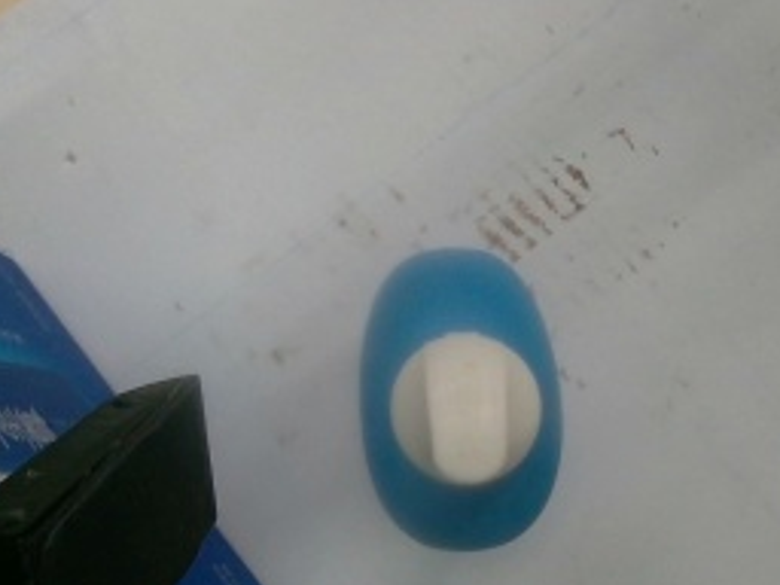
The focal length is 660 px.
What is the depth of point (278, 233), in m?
0.342
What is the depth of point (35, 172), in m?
0.347
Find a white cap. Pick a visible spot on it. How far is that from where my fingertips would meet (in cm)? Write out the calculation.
Where the fingertips would meet: pixel (492, 404), depth ≈ 11.4 cm
White cap: pixel (464, 394), depth ≈ 13.5 cm
Ahead = object depth - fingertip depth = 13.5 - 11.4 = 2.1 cm
Right of the fingertips ≈ -0.4 cm
Down from the fingertips ≈ -0.1 cm
Total distance = √(ahead² + right² + down²) = √(2.1² + (-0.4)² + (-0.1)²) = 2.1 cm
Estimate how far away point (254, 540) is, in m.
0.321
